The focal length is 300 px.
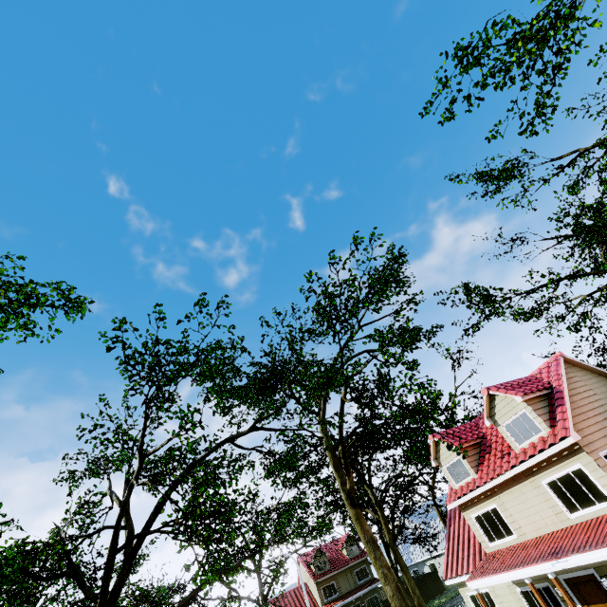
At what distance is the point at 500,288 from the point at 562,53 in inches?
729

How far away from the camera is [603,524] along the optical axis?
34.7ft

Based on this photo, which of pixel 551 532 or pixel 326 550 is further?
pixel 326 550

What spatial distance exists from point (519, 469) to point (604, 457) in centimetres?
299

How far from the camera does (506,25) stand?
34.1 feet

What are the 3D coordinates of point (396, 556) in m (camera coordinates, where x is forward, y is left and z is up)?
(27.22, -8.38, -22.67)

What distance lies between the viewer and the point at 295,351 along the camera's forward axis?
26766mm

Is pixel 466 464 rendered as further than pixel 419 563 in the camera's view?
No

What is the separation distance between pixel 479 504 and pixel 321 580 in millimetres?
35158

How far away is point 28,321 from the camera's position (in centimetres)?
1551

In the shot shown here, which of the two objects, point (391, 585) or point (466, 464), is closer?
point (466, 464)

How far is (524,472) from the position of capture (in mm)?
13484

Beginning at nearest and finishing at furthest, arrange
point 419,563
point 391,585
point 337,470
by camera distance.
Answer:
point 391,585, point 337,470, point 419,563

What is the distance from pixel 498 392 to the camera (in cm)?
1407

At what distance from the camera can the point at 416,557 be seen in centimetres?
4697

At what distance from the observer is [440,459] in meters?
17.7

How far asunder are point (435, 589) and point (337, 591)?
12.1 meters

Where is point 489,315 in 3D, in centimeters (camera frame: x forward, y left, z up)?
(2659, -1633, -104)

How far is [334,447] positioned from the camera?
25766 millimetres

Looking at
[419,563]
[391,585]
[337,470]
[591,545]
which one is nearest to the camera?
[591,545]

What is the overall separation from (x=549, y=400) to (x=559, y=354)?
121 inches

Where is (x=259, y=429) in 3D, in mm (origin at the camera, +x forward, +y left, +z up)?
(10789, 1568, -4467)

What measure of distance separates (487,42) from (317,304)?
46.7ft
